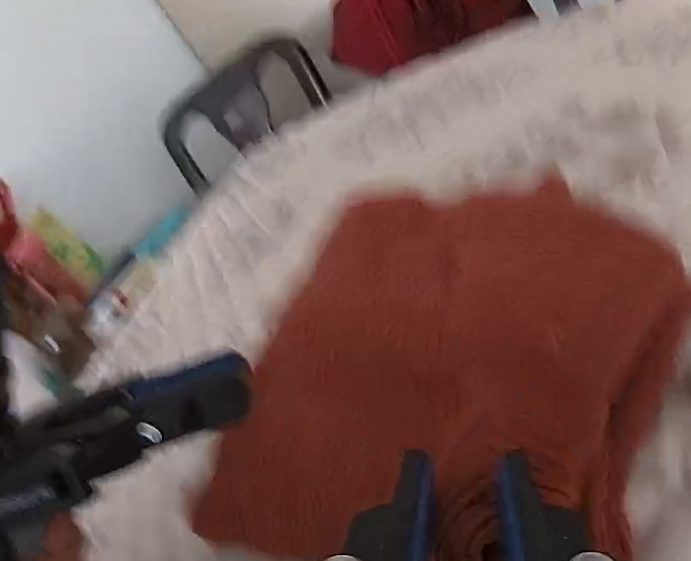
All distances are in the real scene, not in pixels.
the spot at 482,491 → the spot at 83,235 length: 1.11 metres
the spot at 243,181 vs the spot at 83,235 nearer: the spot at 243,181
more remote of the spot at 42,212 and the spot at 659,426: the spot at 42,212
range to the spot at 80,30: 1.08 metres
camera-to-spot at 181,265 distance: 0.61 metres
